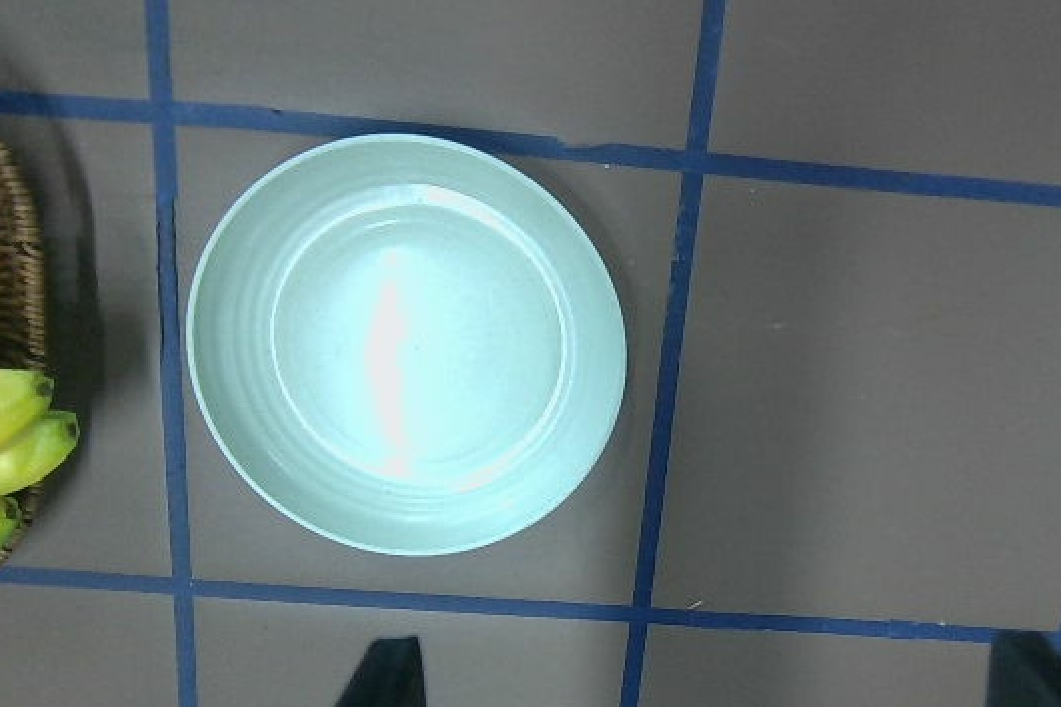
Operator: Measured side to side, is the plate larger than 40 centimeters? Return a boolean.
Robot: false
